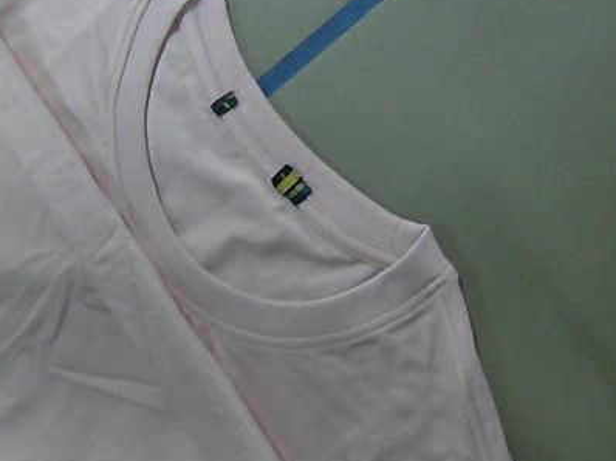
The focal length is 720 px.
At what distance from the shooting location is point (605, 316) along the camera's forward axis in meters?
0.281

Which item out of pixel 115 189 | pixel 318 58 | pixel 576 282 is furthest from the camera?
pixel 115 189

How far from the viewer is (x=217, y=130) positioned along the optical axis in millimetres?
329

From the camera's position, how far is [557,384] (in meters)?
0.284

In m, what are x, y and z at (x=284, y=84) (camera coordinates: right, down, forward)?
(-0.011, -0.066, 0.324)

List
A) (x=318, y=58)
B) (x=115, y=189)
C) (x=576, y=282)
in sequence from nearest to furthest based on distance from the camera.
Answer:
(x=576, y=282), (x=318, y=58), (x=115, y=189)

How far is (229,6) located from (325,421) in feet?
0.634

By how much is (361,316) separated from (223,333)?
64 millimetres

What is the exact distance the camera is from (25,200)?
1.173 ft

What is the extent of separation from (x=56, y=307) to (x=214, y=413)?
93 millimetres

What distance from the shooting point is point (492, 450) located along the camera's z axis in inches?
11.38

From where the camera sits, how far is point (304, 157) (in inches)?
12.53

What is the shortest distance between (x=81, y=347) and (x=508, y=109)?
0.222 meters

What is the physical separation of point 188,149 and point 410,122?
0.103m

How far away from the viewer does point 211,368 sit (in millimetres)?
323

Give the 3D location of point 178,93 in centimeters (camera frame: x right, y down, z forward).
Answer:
(-6.0, -6.4, 33.6)

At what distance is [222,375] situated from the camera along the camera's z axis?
1.055 feet

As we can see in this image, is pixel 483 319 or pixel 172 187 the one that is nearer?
pixel 483 319

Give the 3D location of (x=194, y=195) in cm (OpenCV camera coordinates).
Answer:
(-5.2, -1.6, 33.2)

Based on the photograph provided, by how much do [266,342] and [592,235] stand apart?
145 millimetres

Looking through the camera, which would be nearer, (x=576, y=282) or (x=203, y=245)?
(x=576, y=282)

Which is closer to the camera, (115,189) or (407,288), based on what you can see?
(407,288)

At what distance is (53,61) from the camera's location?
1.172 feet
